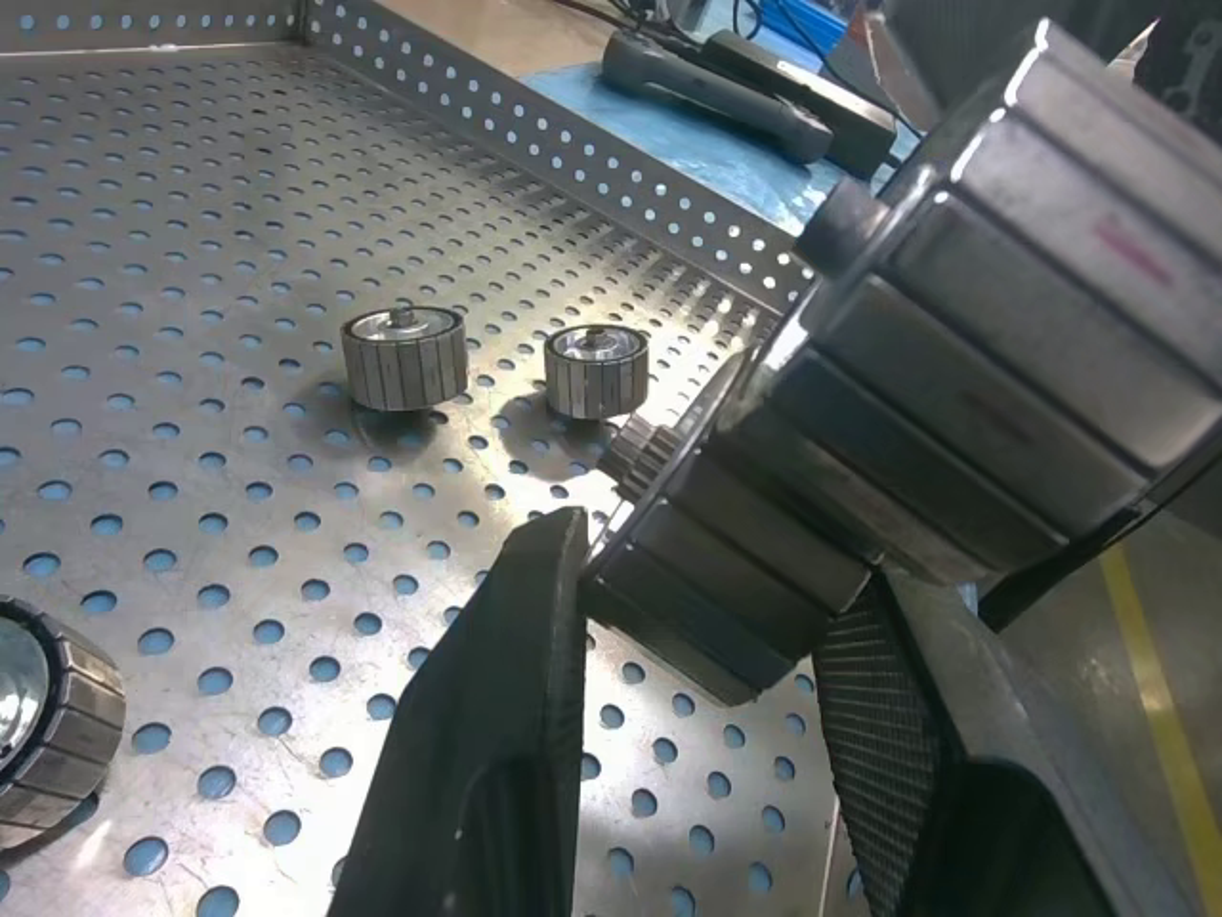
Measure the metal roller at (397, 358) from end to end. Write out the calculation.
Physical span ≈ 3.2 cm
Edges: (346, 363), (464, 352)
Span in the image = √((464 - 346)² + (363 - 352)²) = 119 px
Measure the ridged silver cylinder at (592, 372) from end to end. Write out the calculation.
Physical span ≈ 3.3 cm
Edges: (547, 372), (648, 372)
Span in the image = 648 - 547 = 101 px
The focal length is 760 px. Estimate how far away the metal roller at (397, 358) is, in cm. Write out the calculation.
Depth = focal length × physical span / span in the image = 760 × 3.2 / 119 = 20.4 cm
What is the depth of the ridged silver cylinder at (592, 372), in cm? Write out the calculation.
Depth = focal length × physical span / span in the image = 760 × 3.3 / 101 = 24.8 cm
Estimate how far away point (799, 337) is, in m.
0.062
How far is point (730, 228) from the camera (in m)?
0.374
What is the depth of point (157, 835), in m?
0.125
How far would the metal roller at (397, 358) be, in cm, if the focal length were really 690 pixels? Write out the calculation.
Depth = focal length × physical span / span in the image = 690 × 3.2 / 119 = 18.6 cm
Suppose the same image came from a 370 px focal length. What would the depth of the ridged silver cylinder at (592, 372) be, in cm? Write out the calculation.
Depth = focal length × physical span / span in the image = 370 × 3.3 / 101 = 12.1 cm
